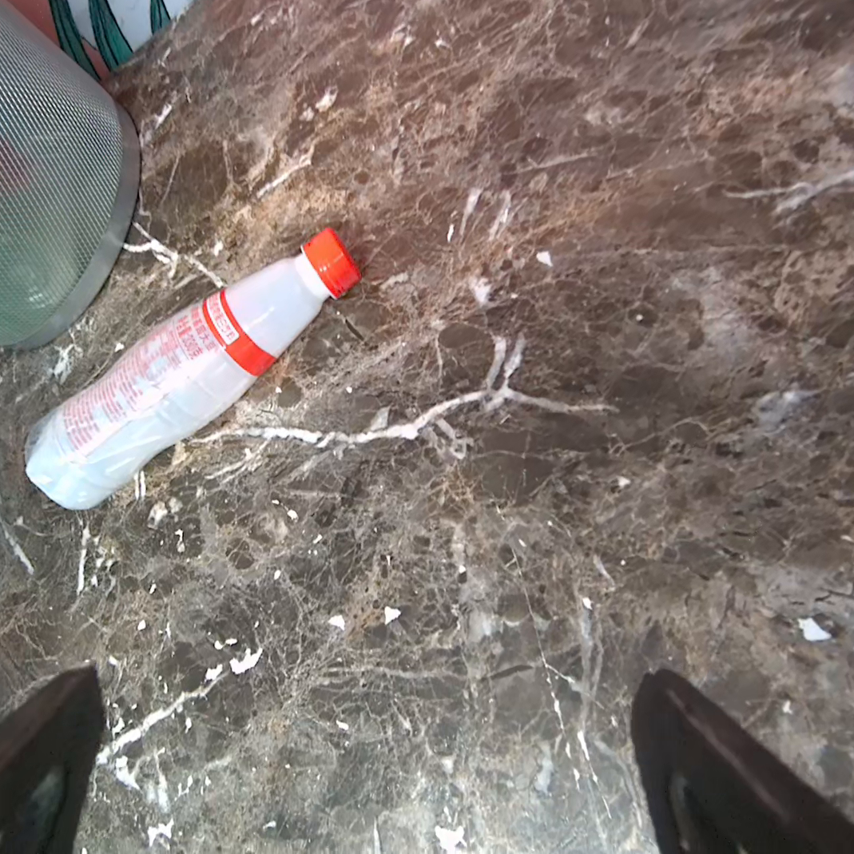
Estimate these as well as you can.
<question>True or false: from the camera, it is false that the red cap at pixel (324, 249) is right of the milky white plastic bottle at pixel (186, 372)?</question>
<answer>False.</answer>
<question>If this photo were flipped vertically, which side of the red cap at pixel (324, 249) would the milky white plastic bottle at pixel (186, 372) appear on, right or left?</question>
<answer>Left.</answer>
